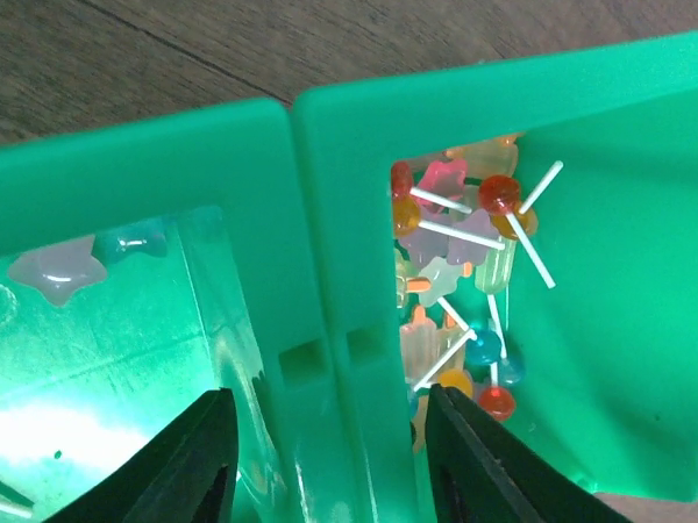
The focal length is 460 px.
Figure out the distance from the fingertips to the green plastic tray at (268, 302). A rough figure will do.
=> Around 5 centimetres
